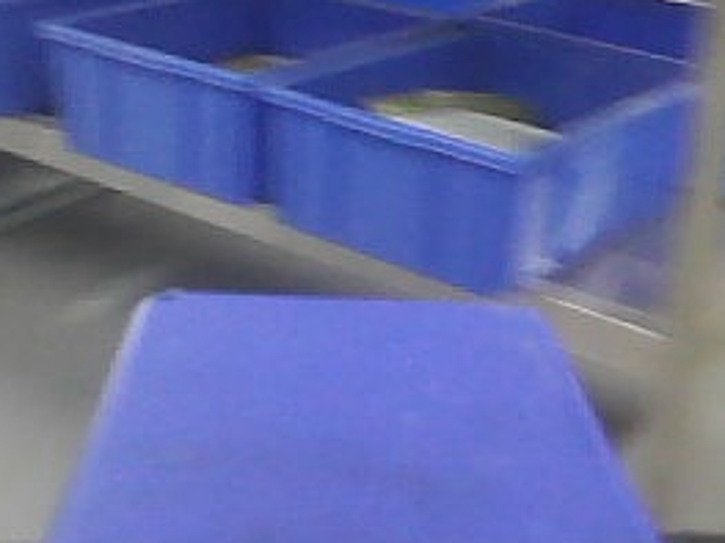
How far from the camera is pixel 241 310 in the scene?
119 millimetres

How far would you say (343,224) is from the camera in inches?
60.16

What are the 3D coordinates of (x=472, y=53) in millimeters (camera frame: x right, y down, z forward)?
(151, -301, 1871)

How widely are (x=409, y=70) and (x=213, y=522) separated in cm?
171.6

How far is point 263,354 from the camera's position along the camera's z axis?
0.11 m

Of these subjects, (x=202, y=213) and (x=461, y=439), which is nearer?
(x=461, y=439)

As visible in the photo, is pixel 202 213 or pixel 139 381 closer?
pixel 139 381

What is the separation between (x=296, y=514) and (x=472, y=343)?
0.03 meters

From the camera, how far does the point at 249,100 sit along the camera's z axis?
161.5cm

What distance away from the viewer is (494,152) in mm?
1384

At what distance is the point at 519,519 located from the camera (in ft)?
0.29

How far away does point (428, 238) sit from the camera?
4.749 feet

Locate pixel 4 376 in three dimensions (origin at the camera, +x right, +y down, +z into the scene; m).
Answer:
(-0.558, 0.163, 2.107)

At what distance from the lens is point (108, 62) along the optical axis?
1.74m

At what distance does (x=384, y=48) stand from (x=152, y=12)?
34.1 centimetres

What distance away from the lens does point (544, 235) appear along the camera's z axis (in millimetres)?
1415

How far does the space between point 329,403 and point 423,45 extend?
1725mm

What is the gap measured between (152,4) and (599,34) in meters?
0.65

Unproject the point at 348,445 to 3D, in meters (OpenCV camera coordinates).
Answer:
(-0.001, 0.012, 0.097)
